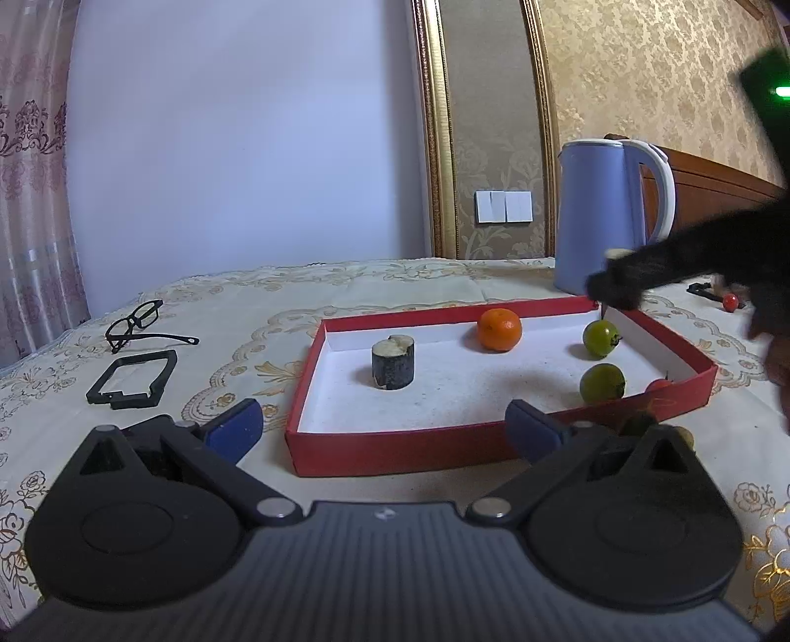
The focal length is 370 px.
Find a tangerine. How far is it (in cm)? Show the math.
Position in the image: (499, 329)
Opposite edges: (476, 330), (522, 330)
Size in pixels = 522 − 476 = 46 px
Physical size ≈ 4.4 cm
Distance from the camera = focal length × physical size ÷ size in pixels = 370 × 4.4 ÷ 46 = 35.4 cm
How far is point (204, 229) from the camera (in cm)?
100.9
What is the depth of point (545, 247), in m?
1.027
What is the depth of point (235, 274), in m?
0.778
